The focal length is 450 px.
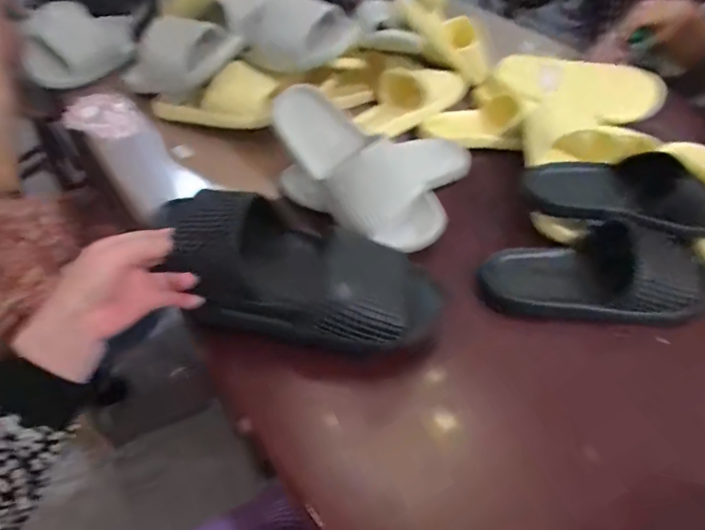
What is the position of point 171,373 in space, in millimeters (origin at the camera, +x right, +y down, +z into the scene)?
(-468, 281, 1155)

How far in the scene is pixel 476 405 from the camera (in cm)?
53.7

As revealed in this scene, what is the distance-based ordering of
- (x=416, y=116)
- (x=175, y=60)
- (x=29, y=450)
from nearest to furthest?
(x=29, y=450) → (x=416, y=116) → (x=175, y=60)

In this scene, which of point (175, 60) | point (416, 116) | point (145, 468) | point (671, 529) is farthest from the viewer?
point (145, 468)

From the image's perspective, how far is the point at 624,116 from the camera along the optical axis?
70.4 centimetres

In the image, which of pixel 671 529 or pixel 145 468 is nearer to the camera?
pixel 671 529

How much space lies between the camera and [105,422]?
1177mm

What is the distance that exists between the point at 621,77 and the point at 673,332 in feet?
1.411

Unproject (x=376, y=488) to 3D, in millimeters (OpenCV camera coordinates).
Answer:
(28, 262, 526)

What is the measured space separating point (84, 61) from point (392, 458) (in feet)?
2.734

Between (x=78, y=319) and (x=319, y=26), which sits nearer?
(x=78, y=319)

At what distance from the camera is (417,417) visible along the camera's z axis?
536 mm

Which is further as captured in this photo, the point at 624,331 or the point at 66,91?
the point at 66,91

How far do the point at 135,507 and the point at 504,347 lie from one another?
1028 mm

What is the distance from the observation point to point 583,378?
51.9 centimetres

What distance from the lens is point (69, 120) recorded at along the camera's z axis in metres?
0.708

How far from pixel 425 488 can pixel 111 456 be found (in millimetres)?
963

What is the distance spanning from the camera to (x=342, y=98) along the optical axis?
2.547 ft

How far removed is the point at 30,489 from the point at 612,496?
0.561m

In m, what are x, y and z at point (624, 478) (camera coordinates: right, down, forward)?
(0.299, 0.235, 0.492)

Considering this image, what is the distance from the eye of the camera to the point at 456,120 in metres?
0.746

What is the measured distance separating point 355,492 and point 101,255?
37.7 cm

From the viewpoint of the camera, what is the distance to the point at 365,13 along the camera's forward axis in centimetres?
74.2
